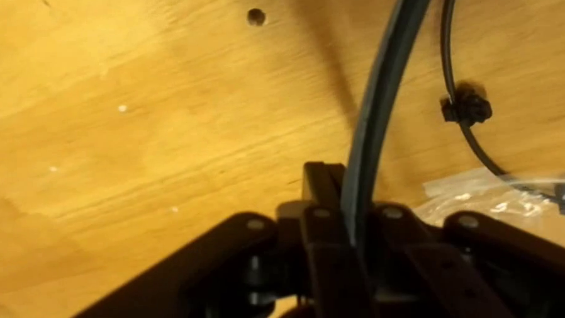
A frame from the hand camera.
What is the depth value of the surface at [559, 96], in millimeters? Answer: 239
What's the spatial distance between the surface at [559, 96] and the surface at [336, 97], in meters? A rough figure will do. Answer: 0.11
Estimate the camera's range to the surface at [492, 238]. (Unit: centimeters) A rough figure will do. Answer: 12
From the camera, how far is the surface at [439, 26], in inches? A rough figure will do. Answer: 9
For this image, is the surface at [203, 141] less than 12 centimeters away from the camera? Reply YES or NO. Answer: NO
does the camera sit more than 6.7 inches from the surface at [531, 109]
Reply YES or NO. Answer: YES
